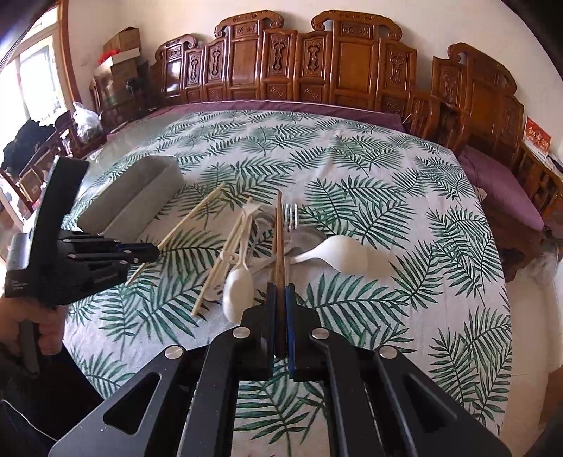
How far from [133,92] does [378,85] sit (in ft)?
6.07

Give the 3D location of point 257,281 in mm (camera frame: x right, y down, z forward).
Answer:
(-25, 48, 236)

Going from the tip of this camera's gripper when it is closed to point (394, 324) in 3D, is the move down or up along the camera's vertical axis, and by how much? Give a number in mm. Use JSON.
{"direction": "down", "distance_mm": 55}

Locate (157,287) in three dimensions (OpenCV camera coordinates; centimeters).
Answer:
(-15.2, 6.2, 23.3)

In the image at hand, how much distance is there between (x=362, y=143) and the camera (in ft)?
1.50

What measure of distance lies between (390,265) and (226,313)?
0.646ft

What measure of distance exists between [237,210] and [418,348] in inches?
11.67

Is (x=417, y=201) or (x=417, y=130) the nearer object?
(x=417, y=201)

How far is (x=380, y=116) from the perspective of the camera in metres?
0.93

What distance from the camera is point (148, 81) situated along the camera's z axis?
1.36 metres

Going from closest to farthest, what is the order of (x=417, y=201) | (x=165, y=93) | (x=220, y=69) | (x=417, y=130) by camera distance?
1. (x=417, y=201)
2. (x=417, y=130)
3. (x=220, y=69)
4. (x=165, y=93)

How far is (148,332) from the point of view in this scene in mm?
194

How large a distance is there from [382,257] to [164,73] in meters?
2.12

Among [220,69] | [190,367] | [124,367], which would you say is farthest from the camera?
[220,69]

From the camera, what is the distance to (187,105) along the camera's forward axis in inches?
51.94

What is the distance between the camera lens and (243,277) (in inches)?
8.65

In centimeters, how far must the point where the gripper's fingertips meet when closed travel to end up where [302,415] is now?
12.2

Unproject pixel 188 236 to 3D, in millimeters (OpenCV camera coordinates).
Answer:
(-129, -1, 286)

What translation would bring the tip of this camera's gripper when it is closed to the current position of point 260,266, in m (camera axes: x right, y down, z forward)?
(-0.023, -0.003, 0.117)

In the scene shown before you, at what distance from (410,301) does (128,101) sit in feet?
7.14

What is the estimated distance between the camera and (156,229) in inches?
11.76

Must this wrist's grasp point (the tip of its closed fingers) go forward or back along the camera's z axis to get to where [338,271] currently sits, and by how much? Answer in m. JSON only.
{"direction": "forward", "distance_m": 0.111}

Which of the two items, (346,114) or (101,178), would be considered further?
(346,114)

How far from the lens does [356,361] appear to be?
6.2cm

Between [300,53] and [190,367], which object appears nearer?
[190,367]

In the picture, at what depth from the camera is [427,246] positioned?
25.4cm

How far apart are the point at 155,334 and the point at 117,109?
2.00m
